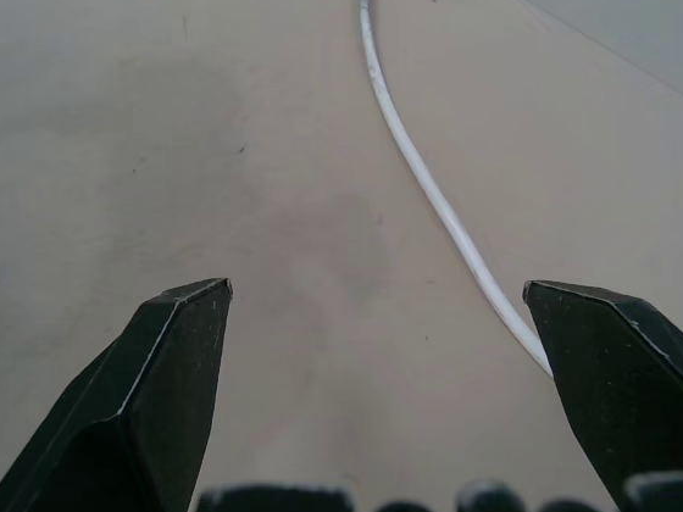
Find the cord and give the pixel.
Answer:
(426, 173)

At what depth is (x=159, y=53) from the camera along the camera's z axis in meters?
0.226

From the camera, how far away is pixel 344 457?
0.475 ft

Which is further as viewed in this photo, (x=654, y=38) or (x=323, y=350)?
(x=654, y=38)

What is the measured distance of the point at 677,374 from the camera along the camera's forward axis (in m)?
0.063

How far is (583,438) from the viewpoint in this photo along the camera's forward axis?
8.3 cm

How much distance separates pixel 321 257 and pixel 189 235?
5.2cm

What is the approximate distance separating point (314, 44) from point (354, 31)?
0.089 ft

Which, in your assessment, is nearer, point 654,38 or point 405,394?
point 405,394

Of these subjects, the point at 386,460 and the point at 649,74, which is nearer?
the point at 386,460

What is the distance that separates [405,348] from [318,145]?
0.324 feet

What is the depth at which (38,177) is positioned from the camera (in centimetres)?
18.6

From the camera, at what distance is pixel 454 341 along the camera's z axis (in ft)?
0.594

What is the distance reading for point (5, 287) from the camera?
0.164m

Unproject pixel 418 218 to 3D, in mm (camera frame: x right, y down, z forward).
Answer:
(33, -16, 207)

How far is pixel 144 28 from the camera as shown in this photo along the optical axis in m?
0.232

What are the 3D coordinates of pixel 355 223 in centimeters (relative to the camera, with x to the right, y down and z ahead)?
(0.6, -1.3, 20.0)

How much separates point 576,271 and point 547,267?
1.4cm
